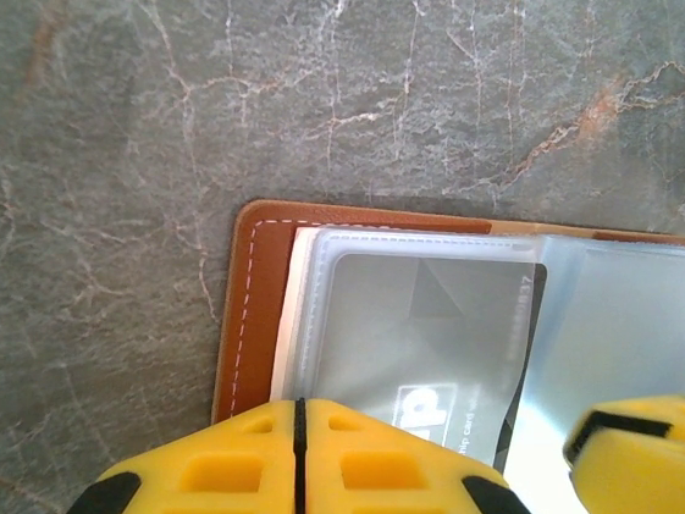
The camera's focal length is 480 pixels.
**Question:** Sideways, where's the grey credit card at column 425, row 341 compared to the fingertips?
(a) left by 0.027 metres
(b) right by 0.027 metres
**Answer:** b

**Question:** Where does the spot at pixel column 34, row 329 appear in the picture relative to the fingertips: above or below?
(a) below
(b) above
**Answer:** b

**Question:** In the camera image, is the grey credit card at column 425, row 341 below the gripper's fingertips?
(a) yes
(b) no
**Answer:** b

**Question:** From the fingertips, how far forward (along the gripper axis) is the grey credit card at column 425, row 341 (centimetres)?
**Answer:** 1.6 centimetres.

